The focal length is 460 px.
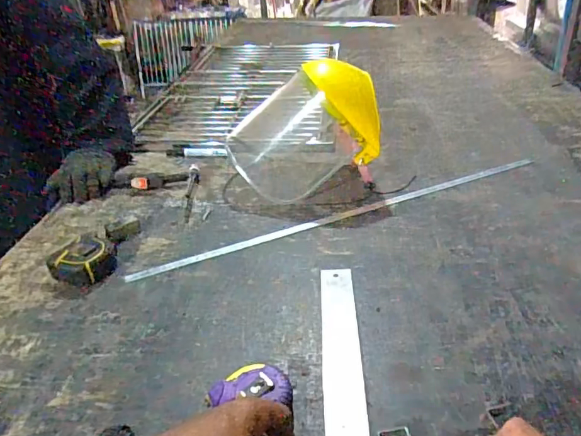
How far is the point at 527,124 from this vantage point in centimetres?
106.4

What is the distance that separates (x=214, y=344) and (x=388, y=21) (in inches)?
80.34

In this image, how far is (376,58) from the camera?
5.387 ft

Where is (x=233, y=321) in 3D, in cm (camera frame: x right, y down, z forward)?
(-7.2, 13.2, 59.1)

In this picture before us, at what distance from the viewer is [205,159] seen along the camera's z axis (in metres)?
0.989

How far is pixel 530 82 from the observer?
131.5 cm

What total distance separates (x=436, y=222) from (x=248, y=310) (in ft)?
1.131

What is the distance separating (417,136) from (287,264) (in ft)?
1.762

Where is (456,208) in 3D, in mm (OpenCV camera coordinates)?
(287, -16, 782)

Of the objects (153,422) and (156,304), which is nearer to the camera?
(153,422)

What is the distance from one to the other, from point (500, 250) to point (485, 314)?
0.469 feet

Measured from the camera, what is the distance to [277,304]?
0.612m

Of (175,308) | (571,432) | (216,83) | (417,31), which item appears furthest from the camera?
(417,31)

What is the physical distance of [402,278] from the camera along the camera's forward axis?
64.1 centimetres

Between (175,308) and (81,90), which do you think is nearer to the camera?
(175,308)

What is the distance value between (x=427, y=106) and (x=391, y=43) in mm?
749

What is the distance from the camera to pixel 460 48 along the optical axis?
1720mm

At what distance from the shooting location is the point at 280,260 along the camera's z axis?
27.03 inches

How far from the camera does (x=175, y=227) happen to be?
0.784 meters

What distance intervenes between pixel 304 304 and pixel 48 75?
2.033 feet

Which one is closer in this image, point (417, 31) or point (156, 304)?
point (156, 304)

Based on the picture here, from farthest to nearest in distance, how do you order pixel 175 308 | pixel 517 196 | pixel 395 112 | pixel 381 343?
pixel 395 112 > pixel 517 196 > pixel 175 308 > pixel 381 343

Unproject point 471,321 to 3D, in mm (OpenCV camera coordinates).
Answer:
(228, 130, 566)
